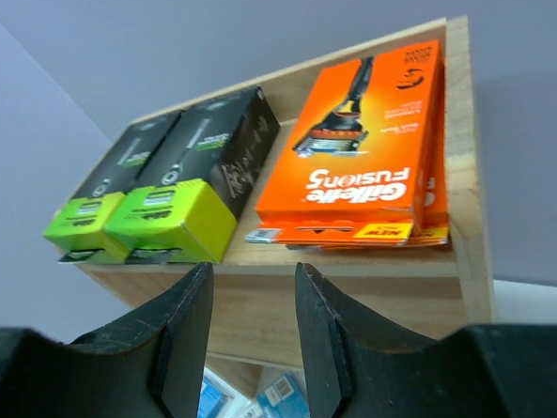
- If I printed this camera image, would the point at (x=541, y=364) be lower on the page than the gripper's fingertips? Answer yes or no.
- yes
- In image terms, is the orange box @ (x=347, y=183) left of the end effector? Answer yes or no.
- no
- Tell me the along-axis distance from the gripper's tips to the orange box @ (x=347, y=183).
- 0.080 meters
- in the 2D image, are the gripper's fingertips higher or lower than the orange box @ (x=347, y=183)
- lower
